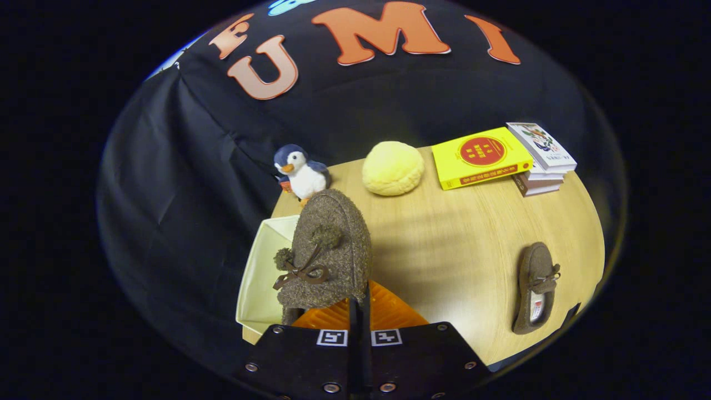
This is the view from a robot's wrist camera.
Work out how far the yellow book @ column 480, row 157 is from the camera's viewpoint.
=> 15.3 inches.
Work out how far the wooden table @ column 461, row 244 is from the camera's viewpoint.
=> 13.7 inches.
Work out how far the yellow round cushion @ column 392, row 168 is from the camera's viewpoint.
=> 16.5 inches.
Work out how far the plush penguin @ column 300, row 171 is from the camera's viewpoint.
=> 20.3 inches.
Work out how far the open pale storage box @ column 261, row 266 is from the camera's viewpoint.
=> 12.4 inches.
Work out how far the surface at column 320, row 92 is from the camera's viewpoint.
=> 19.9 inches.
